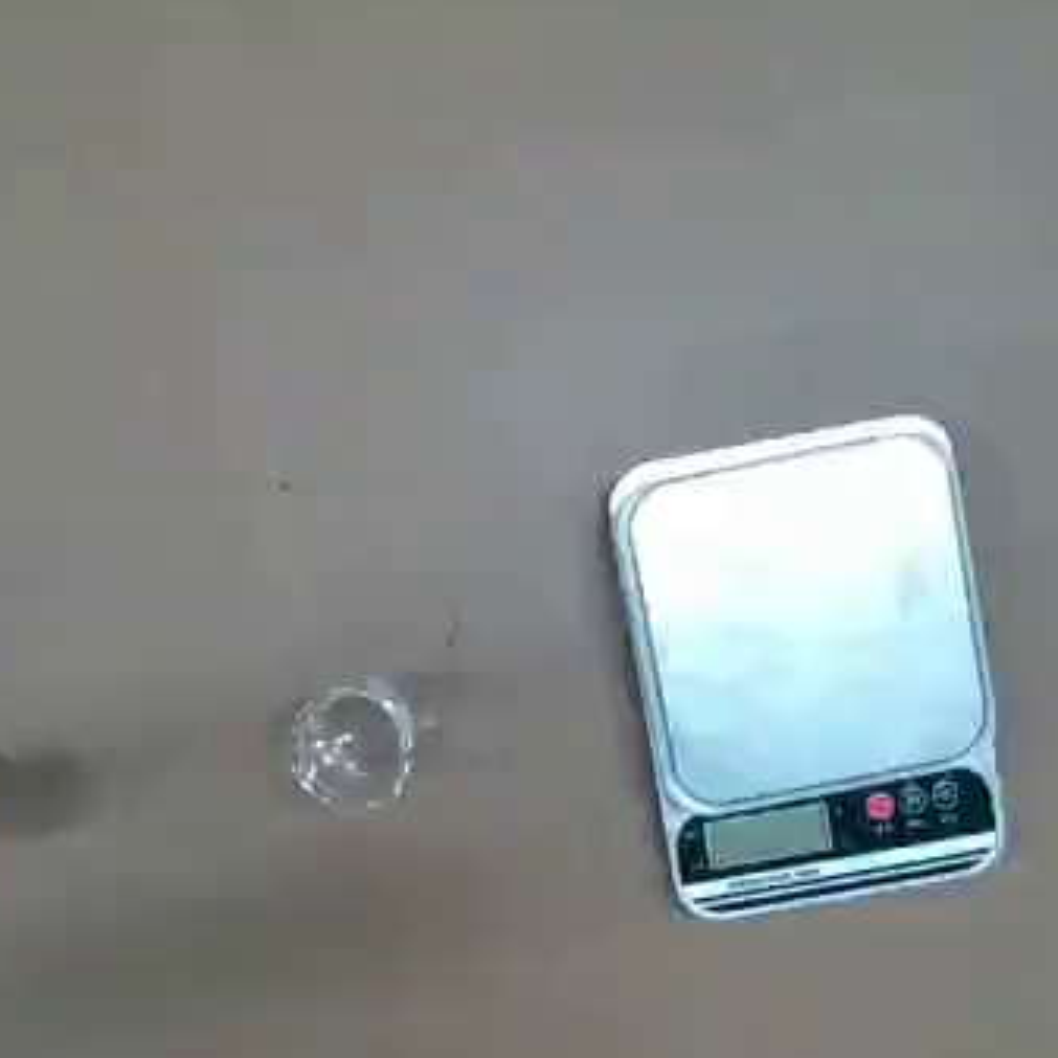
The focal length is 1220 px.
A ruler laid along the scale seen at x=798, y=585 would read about 20.3 centimetres.
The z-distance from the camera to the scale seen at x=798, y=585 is 50.6 centimetres.
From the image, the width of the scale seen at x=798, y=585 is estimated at 14.3 centimetres.
